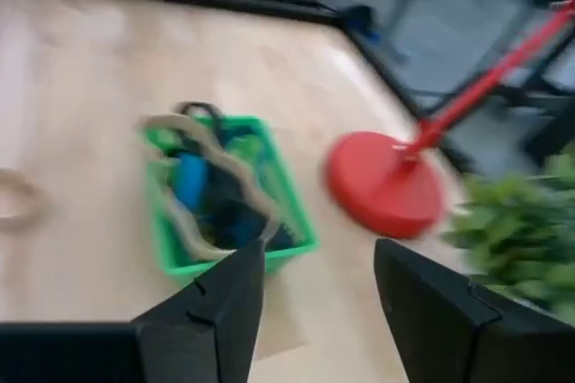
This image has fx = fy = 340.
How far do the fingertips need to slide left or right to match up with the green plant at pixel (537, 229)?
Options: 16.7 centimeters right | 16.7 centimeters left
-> 16.7 centimeters right
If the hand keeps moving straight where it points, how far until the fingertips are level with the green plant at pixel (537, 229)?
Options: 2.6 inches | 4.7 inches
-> 4.7 inches
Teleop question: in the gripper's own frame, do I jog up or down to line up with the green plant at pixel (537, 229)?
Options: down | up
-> down
